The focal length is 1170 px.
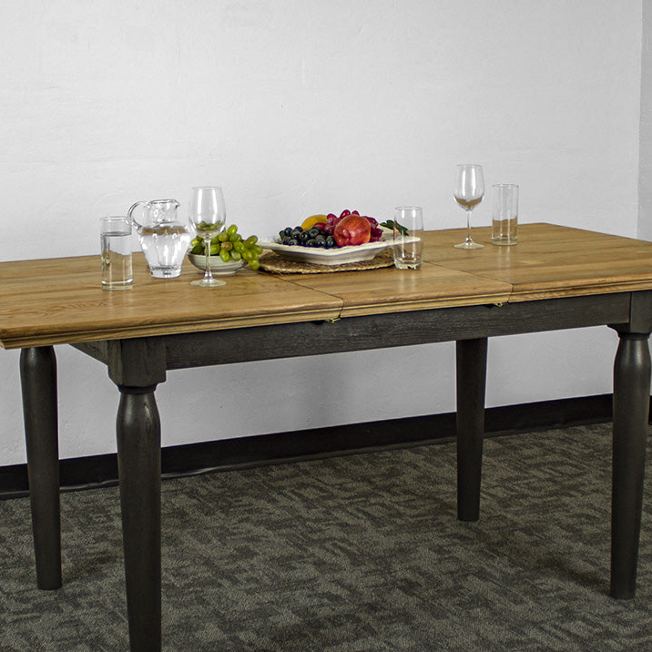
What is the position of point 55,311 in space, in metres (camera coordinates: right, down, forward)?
(-0.49, -0.03, 2.12)

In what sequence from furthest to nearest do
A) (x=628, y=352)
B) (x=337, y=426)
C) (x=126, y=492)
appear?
1. (x=337, y=426)
2. (x=628, y=352)
3. (x=126, y=492)

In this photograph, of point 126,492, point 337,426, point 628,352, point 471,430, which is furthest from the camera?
point 337,426

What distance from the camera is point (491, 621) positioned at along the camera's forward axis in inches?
103

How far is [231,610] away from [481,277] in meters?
0.96

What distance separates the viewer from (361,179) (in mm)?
3851

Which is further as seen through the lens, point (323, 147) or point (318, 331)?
point (323, 147)

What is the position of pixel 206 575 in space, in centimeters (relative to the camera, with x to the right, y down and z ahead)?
(-30, 62, 290)

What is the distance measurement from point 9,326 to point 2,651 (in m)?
0.87

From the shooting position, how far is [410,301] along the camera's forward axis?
230 centimetres

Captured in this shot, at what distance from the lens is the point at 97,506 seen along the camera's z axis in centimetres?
342

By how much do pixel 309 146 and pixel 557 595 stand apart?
1.69 m

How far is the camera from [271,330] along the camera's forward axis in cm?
224

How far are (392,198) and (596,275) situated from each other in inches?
57.4

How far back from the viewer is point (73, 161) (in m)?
3.47

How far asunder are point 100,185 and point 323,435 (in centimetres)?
111

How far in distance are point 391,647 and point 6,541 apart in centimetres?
120

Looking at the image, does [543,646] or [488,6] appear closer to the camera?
[543,646]

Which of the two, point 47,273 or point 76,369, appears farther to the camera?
point 76,369

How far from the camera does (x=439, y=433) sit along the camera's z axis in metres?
4.09

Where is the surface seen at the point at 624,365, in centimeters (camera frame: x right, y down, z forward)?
(66, 9, 259)

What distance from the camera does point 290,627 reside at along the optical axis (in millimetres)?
2597

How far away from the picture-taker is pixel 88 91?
346cm
